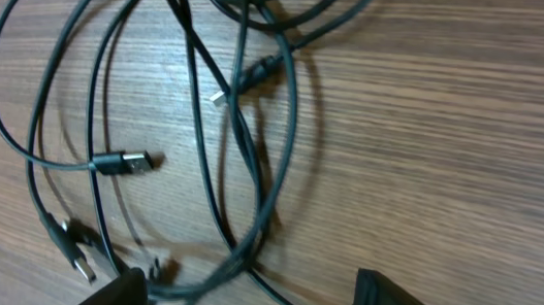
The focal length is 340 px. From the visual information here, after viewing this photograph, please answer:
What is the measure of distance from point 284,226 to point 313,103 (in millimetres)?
56

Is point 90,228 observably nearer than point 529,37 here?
No

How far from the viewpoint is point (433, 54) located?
0.433ft

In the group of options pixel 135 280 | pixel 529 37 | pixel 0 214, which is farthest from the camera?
pixel 0 214

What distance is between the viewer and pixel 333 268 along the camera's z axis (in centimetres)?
14.5

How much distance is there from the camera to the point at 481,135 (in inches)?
4.99

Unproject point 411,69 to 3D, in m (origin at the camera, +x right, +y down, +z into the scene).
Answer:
(0.054, -0.033, 0.135)

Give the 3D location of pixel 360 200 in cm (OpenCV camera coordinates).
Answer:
(3.7, 2.0, 14.1)

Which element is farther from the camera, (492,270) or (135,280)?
(492,270)

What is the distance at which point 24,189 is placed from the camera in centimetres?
21.2

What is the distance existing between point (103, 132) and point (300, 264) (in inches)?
5.18

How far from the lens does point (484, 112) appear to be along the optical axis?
127 mm

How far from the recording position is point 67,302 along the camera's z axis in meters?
0.200

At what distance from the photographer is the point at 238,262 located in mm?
158

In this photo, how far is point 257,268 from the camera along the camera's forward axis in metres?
0.157

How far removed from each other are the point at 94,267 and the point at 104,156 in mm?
70

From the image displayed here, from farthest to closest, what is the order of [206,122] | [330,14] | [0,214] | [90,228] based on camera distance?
1. [0,214]
2. [90,228]
3. [206,122]
4. [330,14]

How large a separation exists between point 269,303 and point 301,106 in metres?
0.093

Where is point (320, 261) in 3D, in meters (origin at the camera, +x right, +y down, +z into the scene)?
(0.021, 0.048, 0.147)

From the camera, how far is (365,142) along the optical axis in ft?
0.460

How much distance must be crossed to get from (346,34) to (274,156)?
0.060 metres

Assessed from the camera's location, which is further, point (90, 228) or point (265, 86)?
point (90, 228)
